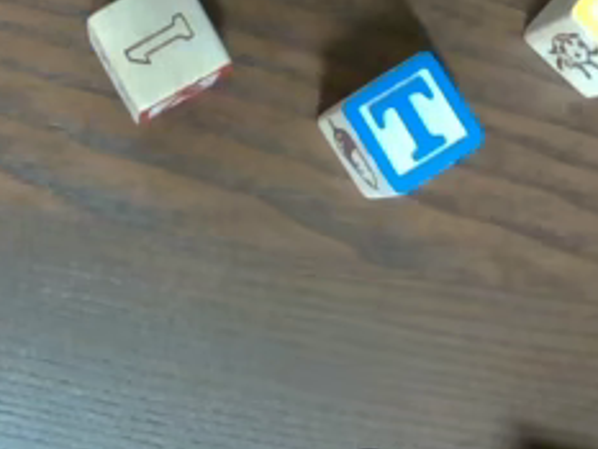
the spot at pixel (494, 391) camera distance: 27.5 centimeters
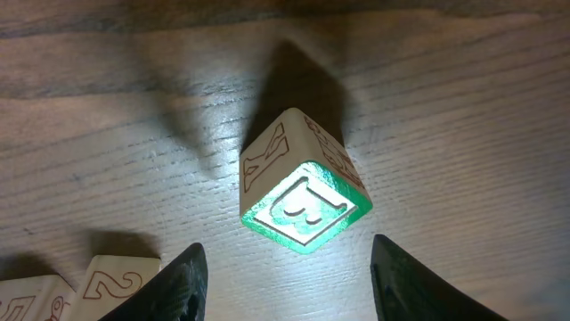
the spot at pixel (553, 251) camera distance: 17.4 centimeters
